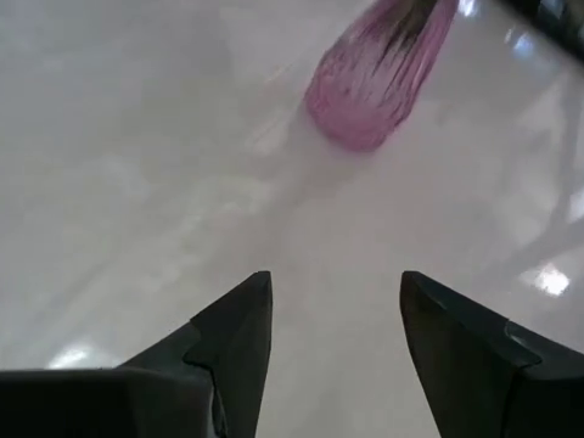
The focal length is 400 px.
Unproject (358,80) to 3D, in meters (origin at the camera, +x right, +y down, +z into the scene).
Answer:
(0.040, -0.084, 0.239)

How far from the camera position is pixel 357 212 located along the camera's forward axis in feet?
0.782

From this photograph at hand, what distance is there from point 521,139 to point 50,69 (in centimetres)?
37.4

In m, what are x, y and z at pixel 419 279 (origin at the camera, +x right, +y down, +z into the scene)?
(0.032, 0.015, 0.098)

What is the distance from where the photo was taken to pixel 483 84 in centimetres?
38.7

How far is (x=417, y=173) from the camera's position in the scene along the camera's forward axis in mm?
279

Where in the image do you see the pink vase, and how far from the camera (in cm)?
(380, 73), 23.4 cm

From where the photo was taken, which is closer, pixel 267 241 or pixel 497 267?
pixel 267 241

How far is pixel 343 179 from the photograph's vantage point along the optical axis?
248 mm

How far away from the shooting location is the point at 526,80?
1.418ft

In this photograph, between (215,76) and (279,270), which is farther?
(215,76)

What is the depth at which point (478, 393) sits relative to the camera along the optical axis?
6.7cm

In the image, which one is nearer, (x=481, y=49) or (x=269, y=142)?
(x=269, y=142)

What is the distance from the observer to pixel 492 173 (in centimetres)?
31.5

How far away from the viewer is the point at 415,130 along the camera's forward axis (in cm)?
30.4

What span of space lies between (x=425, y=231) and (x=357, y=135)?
0.076 m

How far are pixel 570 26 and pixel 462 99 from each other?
310 mm

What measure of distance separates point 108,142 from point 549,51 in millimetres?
557
